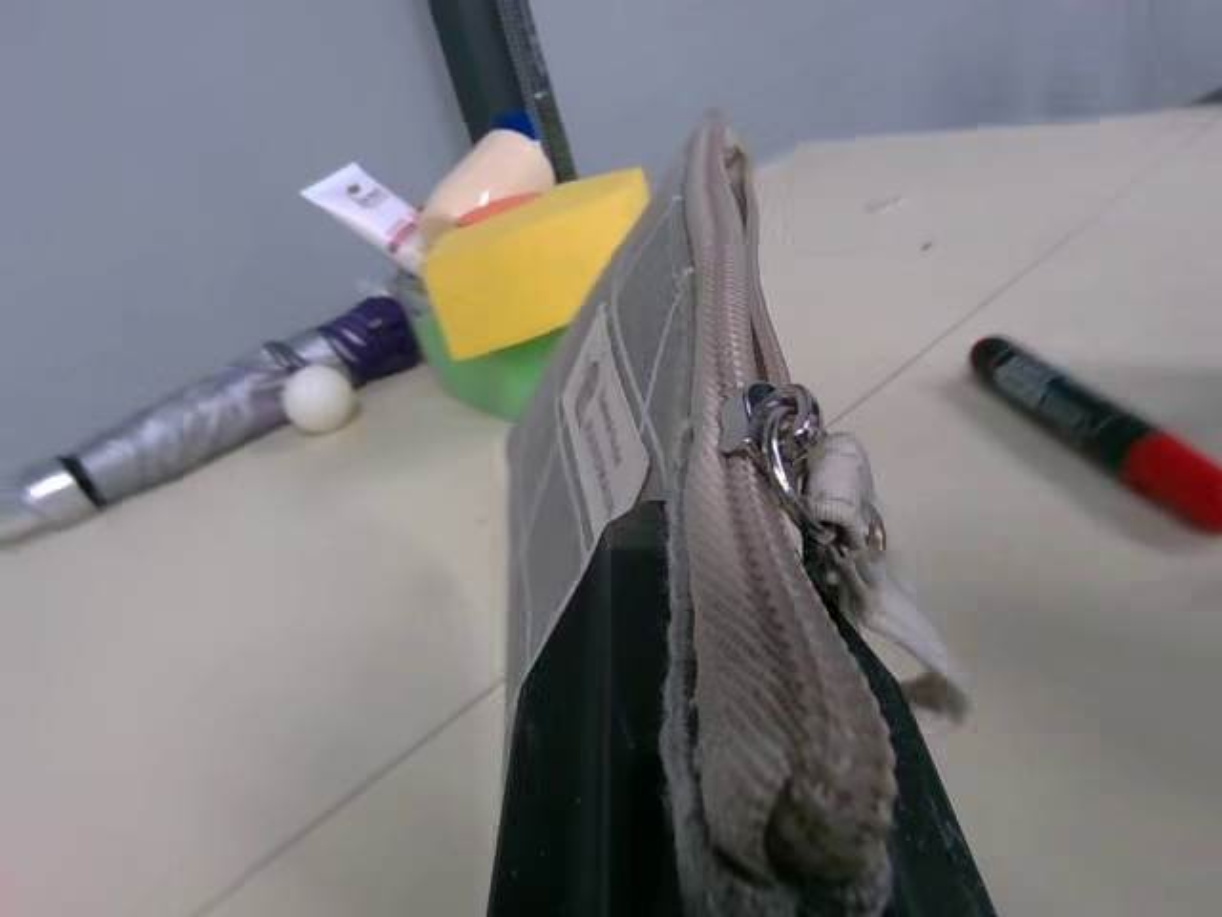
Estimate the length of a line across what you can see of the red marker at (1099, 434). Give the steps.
Physical size ≈ 2.0 cm
Edges: (1085, 458), (1118, 405)
Size in the image = sqrt((1118 - 1085)^2 + (458 - 405)^2) = 62 px
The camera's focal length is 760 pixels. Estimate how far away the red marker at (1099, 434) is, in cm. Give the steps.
Depth = focal length * physical size / size in the image = 760 * 2.0 / 62 = 24.5 cm
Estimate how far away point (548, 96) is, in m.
0.873
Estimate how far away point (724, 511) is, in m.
0.070
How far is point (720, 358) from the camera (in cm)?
9.1
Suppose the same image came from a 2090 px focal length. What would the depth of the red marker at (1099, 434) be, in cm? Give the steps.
Depth = focal length * physical size / size in the image = 2090 * 2.0 / 62 = 67.4 cm
